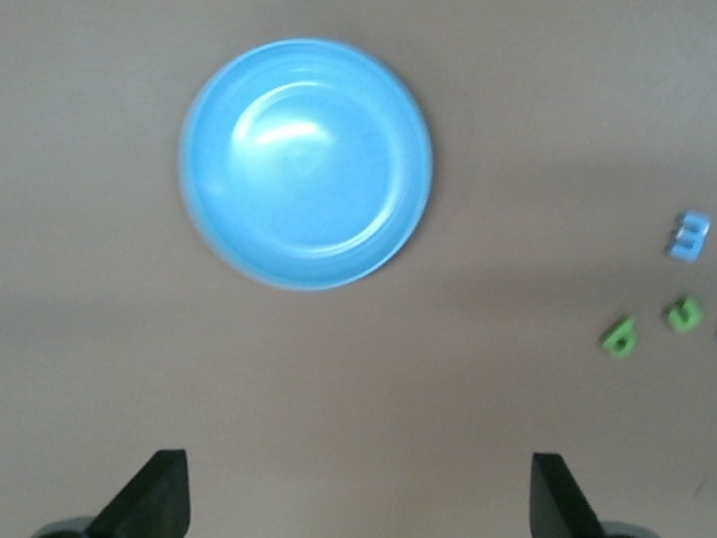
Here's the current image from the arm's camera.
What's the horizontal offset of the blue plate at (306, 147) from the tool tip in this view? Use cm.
left: 6.4
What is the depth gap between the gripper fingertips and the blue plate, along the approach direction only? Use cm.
32.9
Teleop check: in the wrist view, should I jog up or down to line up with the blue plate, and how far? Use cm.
up: 13.2
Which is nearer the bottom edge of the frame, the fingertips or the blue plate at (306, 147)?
the fingertips
